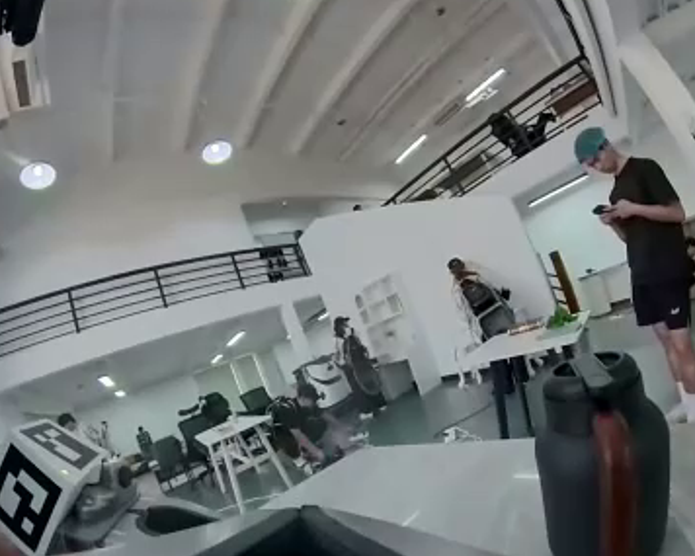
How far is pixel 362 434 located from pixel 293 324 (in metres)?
2.879

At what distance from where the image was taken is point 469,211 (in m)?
3.828

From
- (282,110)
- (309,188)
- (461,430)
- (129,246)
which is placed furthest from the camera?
(309,188)

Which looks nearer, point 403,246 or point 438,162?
point 403,246

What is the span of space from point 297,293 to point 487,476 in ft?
18.251

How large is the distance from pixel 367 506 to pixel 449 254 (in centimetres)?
391.0

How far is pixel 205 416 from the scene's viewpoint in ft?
11.431

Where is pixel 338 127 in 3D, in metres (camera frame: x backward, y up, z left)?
(-7.243, 3.666, 0.144)

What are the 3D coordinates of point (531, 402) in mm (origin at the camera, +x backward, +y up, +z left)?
(-2321, -1011, -1698)

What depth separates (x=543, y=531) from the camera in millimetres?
252

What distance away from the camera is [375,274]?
4.939m

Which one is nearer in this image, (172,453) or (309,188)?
(172,453)

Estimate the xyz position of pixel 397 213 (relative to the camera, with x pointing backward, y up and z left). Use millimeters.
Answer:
(-4532, 959, -735)

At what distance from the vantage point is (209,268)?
5143mm

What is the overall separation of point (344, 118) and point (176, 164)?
3869 millimetres

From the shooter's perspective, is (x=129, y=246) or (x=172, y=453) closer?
(x=172, y=453)

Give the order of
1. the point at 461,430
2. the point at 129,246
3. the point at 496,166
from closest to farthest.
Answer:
1. the point at 461,430
2. the point at 129,246
3. the point at 496,166

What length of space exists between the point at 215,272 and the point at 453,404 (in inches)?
177.28

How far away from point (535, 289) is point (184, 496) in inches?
197.25

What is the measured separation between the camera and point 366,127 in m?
7.441

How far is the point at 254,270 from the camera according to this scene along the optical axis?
5.720m

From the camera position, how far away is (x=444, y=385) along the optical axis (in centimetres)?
405.5

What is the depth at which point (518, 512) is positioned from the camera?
30.9 cm
